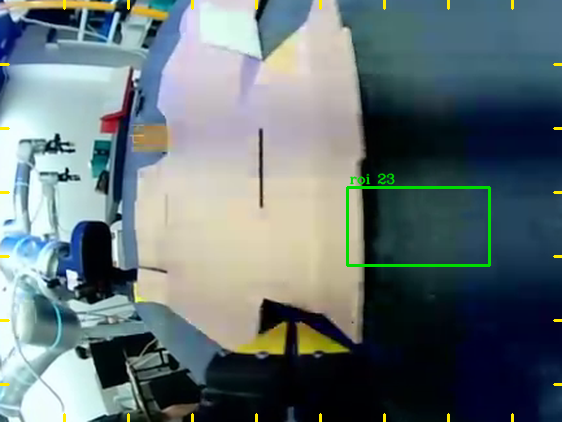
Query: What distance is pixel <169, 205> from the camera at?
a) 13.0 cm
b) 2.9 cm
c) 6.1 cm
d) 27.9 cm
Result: d) 27.9 cm
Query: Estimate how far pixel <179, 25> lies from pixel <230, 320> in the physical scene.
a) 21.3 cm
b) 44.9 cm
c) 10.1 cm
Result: b) 44.9 cm
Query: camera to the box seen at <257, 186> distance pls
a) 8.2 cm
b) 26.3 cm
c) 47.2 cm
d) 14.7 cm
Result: d) 14.7 cm
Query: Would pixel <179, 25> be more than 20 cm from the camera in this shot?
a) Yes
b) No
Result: a) Yes
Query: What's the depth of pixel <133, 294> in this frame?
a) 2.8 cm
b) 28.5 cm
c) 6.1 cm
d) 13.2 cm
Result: b) 28.5 cm
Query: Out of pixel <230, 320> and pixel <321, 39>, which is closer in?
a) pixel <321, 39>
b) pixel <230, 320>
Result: a) pixel <321, 39>
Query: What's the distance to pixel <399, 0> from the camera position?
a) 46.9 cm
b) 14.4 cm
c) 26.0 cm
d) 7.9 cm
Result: d) 7.9 cm
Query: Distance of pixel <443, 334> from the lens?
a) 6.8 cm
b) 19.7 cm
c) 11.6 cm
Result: a) 6.8 cm
